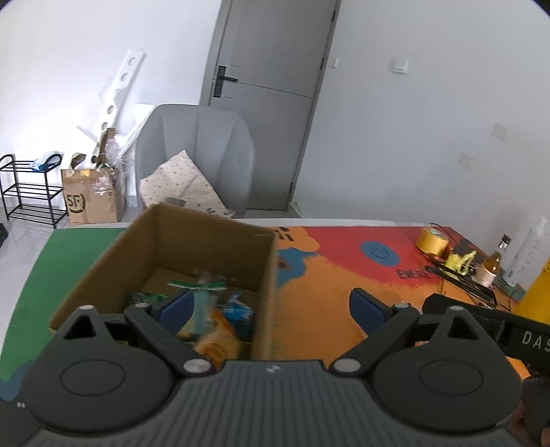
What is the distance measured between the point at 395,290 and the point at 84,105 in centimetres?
195.3

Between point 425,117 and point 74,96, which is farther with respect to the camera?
point 74,96

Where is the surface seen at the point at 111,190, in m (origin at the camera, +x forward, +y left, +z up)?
(1.356, 1.002, 0.249)

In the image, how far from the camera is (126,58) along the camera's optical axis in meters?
1.182

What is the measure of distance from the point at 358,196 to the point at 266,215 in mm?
886

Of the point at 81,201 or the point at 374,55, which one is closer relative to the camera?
the point at 374,55

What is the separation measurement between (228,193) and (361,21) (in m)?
1.486

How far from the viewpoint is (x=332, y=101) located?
1.609m

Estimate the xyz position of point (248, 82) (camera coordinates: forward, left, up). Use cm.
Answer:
(158.5, 16.7, 104.5)

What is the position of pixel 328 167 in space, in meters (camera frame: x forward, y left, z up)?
(1.696, -0.387, 0.431)

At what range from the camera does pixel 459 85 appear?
0.720 meters

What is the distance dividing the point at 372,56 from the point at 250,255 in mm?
1521

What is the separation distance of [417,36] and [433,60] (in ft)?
0.638

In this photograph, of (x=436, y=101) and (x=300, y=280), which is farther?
(x=436, y=101)

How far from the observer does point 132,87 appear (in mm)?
1323

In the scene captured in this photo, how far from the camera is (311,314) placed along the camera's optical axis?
12.87 inches

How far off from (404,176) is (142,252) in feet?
3.803

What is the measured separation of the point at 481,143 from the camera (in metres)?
0.680

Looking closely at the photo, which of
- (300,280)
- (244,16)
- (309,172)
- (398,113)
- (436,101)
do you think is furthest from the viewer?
(309,172)

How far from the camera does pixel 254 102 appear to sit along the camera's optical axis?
1683 millimetres

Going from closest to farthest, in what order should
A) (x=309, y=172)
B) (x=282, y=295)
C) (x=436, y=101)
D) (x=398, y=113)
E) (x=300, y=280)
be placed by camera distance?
1. (x=282, y=295)
2. (x=300, y=280)
3. (x=436, y=101)
4. (x=398, y=113)
5. (x=309, y=172)

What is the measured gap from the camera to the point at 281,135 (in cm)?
189.0

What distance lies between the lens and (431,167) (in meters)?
0.928
